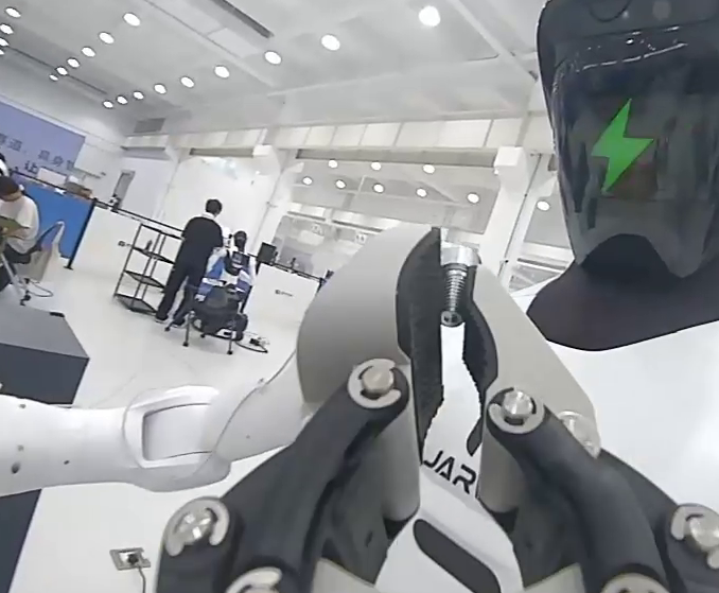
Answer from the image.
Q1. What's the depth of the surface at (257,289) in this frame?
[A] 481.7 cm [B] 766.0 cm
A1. B

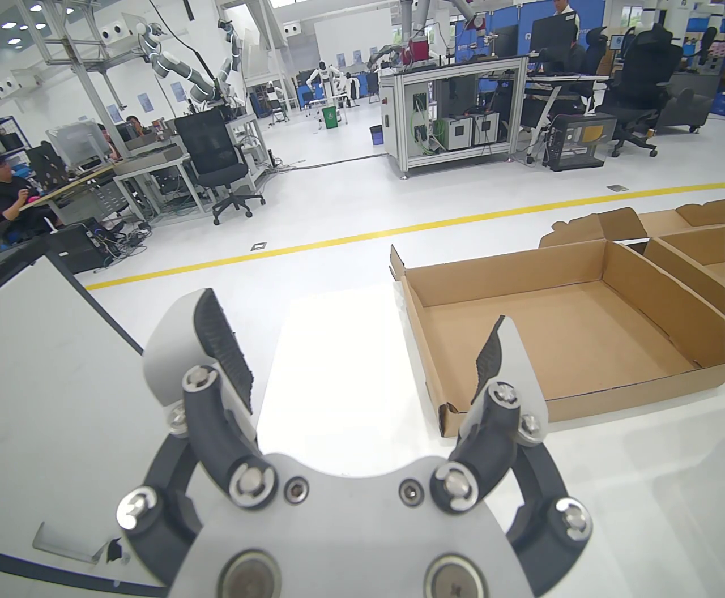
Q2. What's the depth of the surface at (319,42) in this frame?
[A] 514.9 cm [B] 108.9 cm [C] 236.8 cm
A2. A

